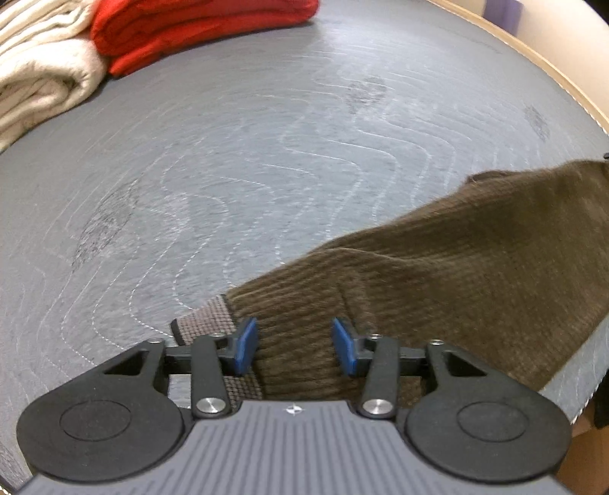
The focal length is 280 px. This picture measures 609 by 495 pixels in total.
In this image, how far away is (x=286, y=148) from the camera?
32.2 cm

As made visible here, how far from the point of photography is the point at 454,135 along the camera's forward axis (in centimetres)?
33.5

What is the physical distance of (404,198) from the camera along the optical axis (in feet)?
0.924

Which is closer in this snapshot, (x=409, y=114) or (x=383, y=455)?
(x=383, y=455)

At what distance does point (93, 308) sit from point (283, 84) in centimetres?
41.7

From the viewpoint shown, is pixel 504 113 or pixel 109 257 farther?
pixel 504 113

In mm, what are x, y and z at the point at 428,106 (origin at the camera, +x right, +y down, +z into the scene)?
(211, -237, 368)

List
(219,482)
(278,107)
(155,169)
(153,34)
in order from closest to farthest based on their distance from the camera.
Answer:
(219,482), (155,169), (278,107), (153,34)

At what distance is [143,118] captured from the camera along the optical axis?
385 millimetres

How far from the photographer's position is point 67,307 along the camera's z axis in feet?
0.771

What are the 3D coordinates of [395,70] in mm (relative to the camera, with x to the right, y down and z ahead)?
(190, -351, 428)

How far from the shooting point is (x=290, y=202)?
0.927ft

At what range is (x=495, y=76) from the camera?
455 mm

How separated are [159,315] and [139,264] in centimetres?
6.2

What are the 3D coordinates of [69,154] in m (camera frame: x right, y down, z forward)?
(-0.408, -0.186, 0.367)

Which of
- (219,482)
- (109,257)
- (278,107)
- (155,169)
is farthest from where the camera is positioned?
(278,107)

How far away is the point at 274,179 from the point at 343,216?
8.6cm

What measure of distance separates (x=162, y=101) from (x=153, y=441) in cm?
51.8

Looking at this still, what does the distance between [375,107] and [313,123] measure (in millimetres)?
106

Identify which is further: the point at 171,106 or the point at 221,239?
the point at 171,106

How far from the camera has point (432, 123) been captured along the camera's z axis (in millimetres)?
346

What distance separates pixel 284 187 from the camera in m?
0.292

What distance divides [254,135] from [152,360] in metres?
0.319
